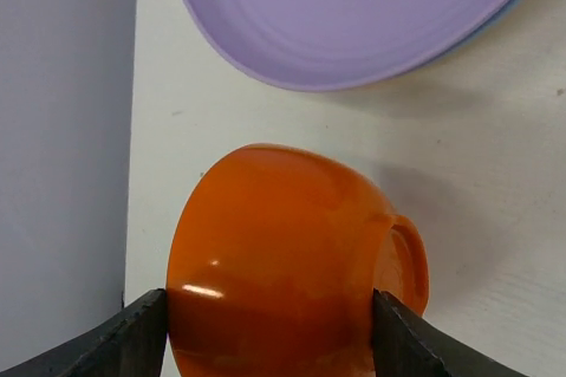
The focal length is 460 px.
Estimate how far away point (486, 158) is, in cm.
21.4
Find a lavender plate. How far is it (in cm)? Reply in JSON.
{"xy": [357, 19], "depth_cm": 19.5}
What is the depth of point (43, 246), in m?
0.382
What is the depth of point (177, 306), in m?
0.139
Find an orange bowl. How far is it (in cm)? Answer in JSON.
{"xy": [262, 279], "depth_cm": 13.2}
